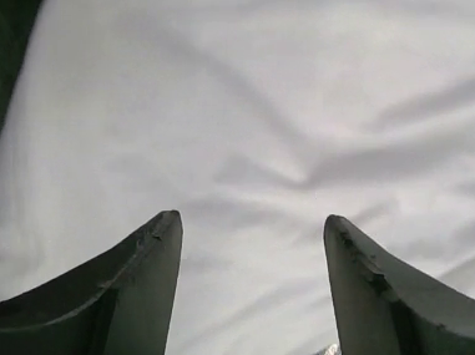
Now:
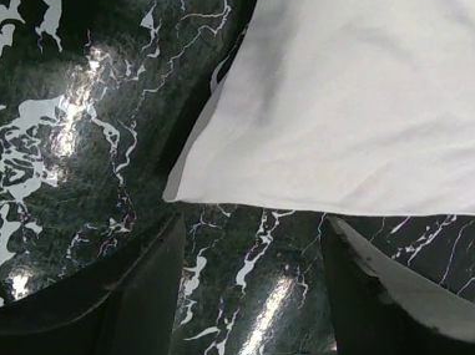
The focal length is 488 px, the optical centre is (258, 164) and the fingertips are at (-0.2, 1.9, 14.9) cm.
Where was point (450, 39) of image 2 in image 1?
[248, 236]
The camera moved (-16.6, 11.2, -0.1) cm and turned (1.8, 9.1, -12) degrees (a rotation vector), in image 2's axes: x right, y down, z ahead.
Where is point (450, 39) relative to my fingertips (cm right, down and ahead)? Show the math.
In image 1: (248, 236)
Lens distortion: small
Without the rotation = (248, 236) rotated by (-1.8, -9.1, 12) degrees = (153, 241)
Shift in x = 153 - 450 = -297 px
Pixels from centre = 153 - 258 = -105 px
Depth = (focal length * move right - pixels from centre * move ahead) / shift = (488 * (-16.6) - (-105) * (-0.1)) / (-297) = (-8100.8 - 10.5) / (-297) = -8111.3 / (-297) = 27.3 cm
Right of the camera = (x - centre x) * depth / focal length = (450 - 258) * 27.3 / 488 = 10.7 cm
Down from the camera = (y - centre y) * depth / focal length = (39 - 164) * 27.3 / 488 = -7.0 cm
Offset = (right, down, depth) - fingertips = (10.7, -7.0, 27.3) - (-0.2, 1.9, 14.9) = (10.9, -8.9, 12.4) cm
Between the fingers? no
